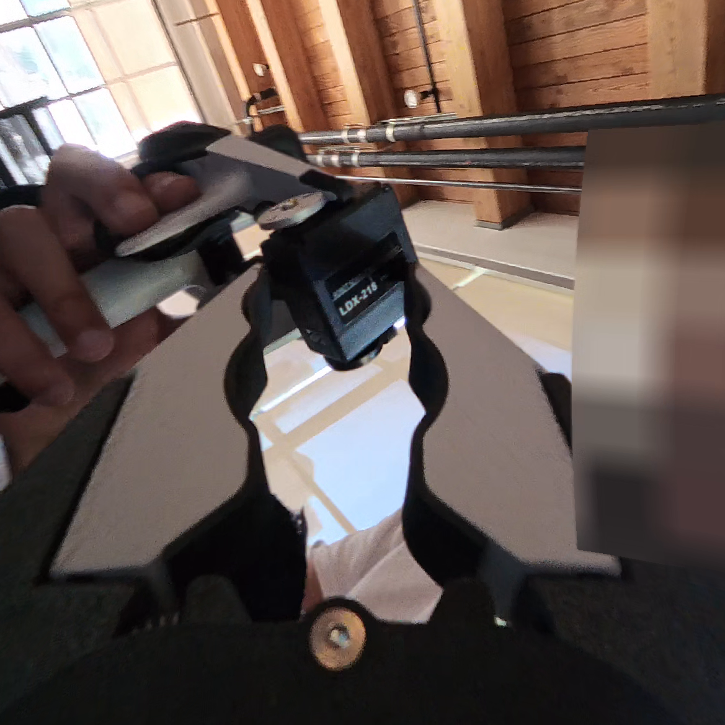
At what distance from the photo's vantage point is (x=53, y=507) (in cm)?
6.9

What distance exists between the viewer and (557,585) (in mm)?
64

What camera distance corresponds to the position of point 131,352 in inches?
8.68

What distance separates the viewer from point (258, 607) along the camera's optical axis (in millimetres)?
176

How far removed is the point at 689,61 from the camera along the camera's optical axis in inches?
76.18

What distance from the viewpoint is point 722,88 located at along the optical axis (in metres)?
2.026

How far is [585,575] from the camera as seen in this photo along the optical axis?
6.6cm

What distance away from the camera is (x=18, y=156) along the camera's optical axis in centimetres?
180.0

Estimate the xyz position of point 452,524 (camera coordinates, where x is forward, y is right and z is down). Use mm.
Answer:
(72, 12, 21)

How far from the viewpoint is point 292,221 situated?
134 millimetres

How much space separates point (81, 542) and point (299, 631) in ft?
0.104

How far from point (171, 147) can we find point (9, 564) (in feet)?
0.545

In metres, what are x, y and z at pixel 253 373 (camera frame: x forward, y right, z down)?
(0.101, -0.022, 0.001)

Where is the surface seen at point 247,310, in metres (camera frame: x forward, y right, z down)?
(0.110, -0.026, -0.013)
